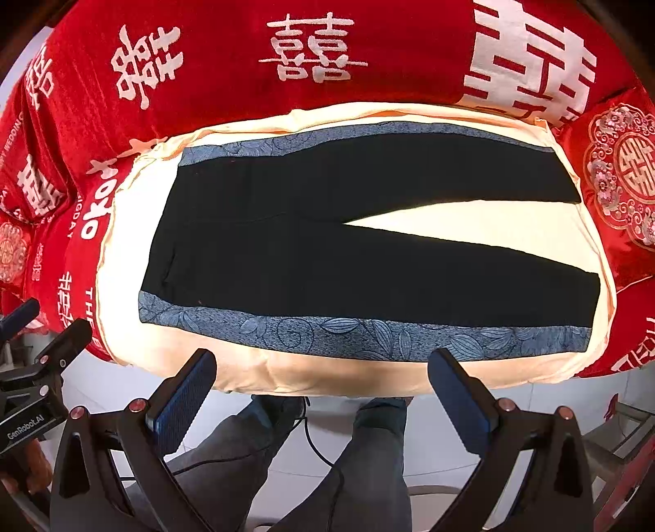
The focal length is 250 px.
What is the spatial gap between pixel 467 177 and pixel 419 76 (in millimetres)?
200

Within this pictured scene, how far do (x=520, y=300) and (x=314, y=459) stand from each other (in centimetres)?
95.8

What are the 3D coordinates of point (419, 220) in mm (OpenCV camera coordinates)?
(140, -81, 338)

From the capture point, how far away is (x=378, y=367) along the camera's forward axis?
33.4 cm

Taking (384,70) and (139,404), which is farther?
(384,70)

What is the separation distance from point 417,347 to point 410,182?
0.789 ft

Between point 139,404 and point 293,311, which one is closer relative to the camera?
point 139,404

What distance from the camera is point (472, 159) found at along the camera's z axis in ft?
1.130

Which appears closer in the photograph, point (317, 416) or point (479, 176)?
point (479, 176)

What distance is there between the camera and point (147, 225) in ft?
1.395

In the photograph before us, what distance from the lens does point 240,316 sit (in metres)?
0.340

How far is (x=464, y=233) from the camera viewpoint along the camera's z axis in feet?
1.066

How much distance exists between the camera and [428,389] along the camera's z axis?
1.103ft

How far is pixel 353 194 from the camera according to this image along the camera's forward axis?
36.3cm

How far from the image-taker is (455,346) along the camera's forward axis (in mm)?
300

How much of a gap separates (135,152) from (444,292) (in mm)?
763

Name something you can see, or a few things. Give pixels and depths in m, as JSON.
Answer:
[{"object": "cream cushion", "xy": [123, 287], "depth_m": 0.410}, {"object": "red wedding-print bedding", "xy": [246, 102], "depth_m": 0.406}, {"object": "pants", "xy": [328, 254], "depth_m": 0.347}]

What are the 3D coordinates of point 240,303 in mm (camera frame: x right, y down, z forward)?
(-115, 37, 348)
